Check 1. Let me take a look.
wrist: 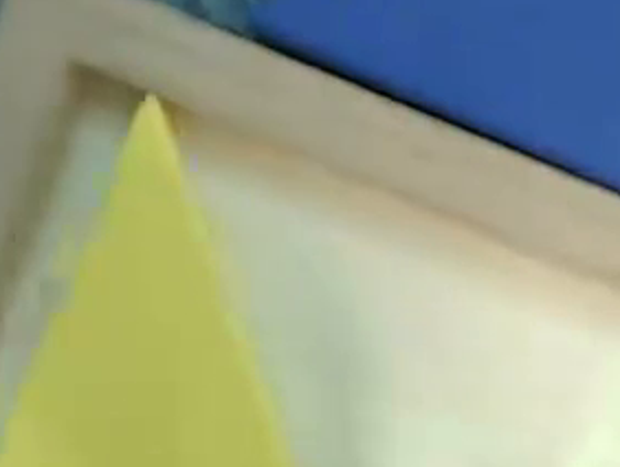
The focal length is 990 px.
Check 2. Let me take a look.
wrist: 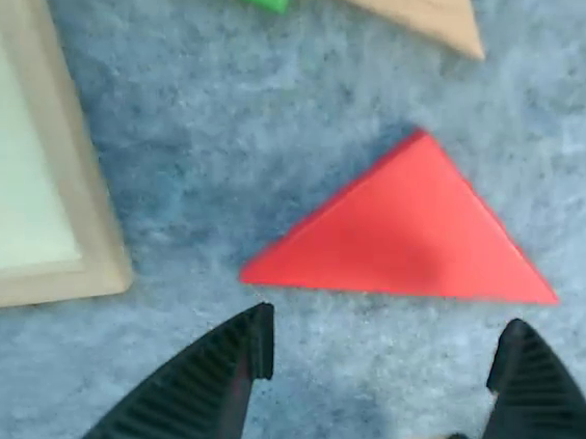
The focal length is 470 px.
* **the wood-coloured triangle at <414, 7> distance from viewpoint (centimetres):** 10.9
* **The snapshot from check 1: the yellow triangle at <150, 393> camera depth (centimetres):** 12.0
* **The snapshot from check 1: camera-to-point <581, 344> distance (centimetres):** 12.2
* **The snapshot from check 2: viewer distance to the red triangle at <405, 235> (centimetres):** 13.1
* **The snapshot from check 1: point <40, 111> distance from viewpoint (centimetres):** 11.8
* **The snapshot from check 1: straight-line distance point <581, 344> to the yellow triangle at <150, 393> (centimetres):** 5.3
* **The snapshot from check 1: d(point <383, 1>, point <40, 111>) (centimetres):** 4.2
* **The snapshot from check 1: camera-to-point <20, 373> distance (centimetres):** 12.7
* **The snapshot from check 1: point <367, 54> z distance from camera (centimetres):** 11.8
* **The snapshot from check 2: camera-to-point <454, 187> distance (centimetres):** 12.5
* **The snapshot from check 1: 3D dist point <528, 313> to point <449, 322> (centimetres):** 0.9
